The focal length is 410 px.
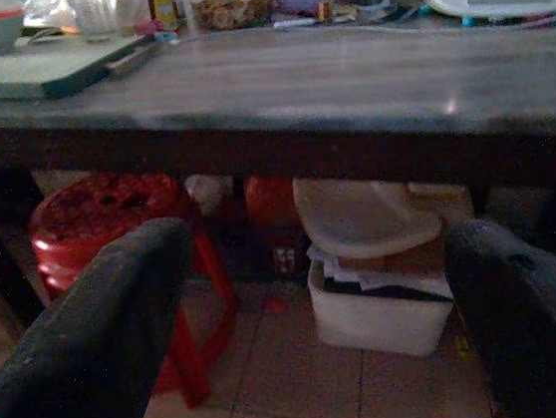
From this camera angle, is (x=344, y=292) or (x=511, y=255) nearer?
(x=511, y=255)

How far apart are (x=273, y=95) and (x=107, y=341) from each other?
1.347 ft

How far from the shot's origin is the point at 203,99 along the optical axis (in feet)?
1.482

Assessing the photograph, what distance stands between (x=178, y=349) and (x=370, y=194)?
1.759ft

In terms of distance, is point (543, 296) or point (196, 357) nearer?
point (543, 296)

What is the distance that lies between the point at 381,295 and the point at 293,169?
0.470m

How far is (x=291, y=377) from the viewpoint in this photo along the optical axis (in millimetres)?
918

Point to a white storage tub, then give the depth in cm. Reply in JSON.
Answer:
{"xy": [376, 312], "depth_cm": 84.3}

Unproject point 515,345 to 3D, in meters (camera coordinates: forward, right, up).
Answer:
(0.071, 0.043, -0.025)

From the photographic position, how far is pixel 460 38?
57.6cm

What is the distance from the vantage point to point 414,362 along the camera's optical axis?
90.7 cm

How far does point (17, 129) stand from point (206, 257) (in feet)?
1.694

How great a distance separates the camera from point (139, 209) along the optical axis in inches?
28.82

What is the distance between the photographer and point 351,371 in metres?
0.910

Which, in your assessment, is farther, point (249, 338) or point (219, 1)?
point (249, 338)

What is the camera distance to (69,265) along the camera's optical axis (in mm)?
669

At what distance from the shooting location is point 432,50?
0.542 m

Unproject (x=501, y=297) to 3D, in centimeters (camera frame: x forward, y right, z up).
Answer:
(7.6, 4.3, -1.7)
